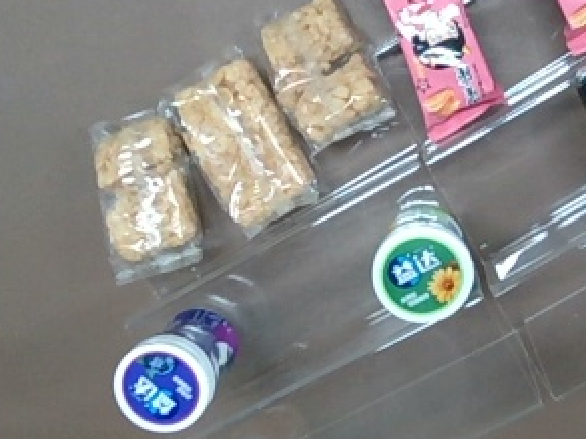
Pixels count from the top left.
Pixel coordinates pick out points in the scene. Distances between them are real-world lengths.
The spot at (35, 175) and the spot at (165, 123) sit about 5.2 inches from each other.
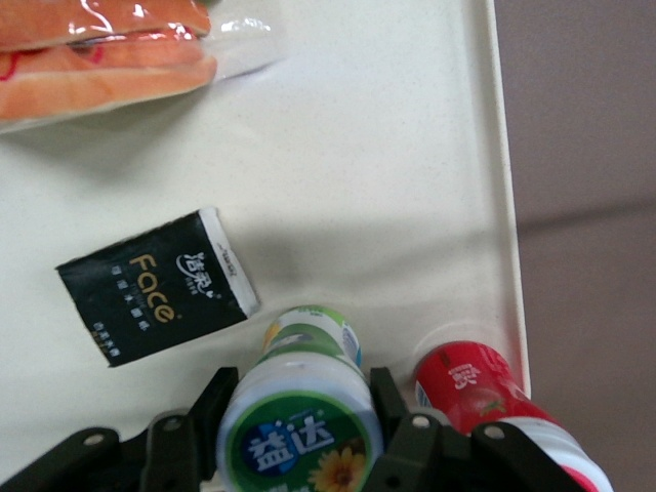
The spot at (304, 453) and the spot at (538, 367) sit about 5.9 inches from each other.
